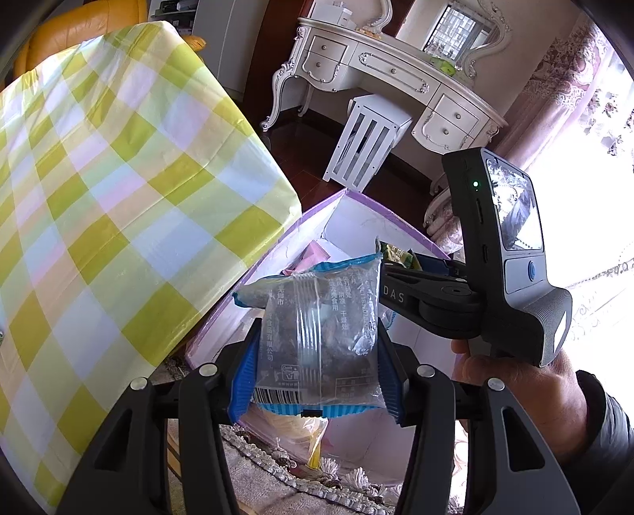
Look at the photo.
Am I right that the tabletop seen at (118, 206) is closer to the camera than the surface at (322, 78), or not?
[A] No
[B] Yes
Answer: [B]
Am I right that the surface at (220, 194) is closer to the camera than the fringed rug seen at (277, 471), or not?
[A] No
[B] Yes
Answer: [A]
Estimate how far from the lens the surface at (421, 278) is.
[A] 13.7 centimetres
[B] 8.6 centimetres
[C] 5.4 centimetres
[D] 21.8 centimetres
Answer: [A]
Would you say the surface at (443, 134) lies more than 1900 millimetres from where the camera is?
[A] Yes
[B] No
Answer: [B]
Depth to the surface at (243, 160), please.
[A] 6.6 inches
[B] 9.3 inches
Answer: [B]
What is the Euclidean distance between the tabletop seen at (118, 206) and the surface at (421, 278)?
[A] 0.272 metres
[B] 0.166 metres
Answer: [A]
